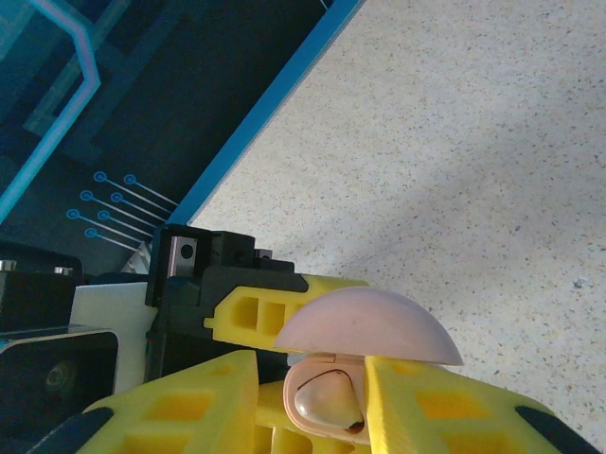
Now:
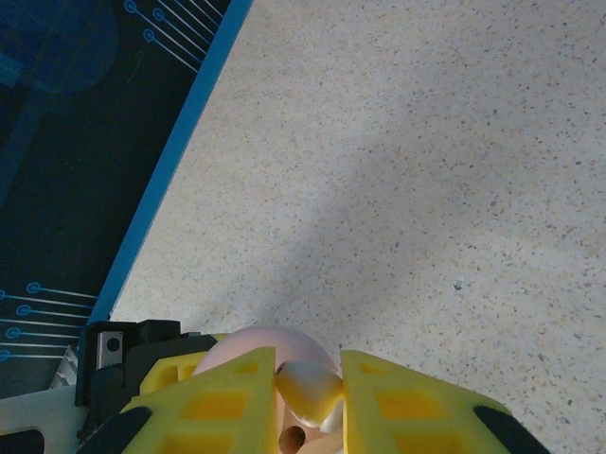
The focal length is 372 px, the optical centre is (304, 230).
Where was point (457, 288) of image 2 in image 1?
[577, 285]
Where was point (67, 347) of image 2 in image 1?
[142, 242]
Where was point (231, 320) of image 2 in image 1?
[317, 257]
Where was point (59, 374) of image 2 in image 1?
[129, 264]
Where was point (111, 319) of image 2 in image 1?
[190, 227]
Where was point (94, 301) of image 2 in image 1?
[174, 207]
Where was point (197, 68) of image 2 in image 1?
[328, 5]
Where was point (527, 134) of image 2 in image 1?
out of view
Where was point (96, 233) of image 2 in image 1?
[193, 144]
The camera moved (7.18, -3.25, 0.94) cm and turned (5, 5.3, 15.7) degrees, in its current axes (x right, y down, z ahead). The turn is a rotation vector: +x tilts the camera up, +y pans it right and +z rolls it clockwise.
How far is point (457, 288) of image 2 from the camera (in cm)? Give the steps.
In image 1: (577, 285)
Lens distortion: small
Corrected for the turn = (577, 285) rotated by (-5, -5.3, -15.7) degrees = (538, 246)
Parallax in x = 538 - 457 = 81 px
Pixels from centre = 538 - 304 = 234 px
Depth = (focal length * move right - pixels from centre * move ahead) / parallax = (372 * 7.18 - 234 * 0.94) / 81 = (2670.96 - 219.96) / 81 = 2451 / 81 = 30.3 cm
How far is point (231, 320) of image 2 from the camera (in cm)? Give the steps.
In image 1: (317, 257)
Lens distortion: small
Corrected for the turn = (317, 257) rotated by (-5, -5.3, -15.7) degrees = (294, 290)
Parallax in x = 294 - 231 = 63 px
Pixels from centre = 294 - 304 = -10 px
Depth = (focal length * move right - pixels from centre * move ahead) / parallax = (372 * 7.18 - (-10) * 0.94) / 63 = (2670.96 - (-9.4)) / 63 = 2680.36 / 63 = 42.5 cm
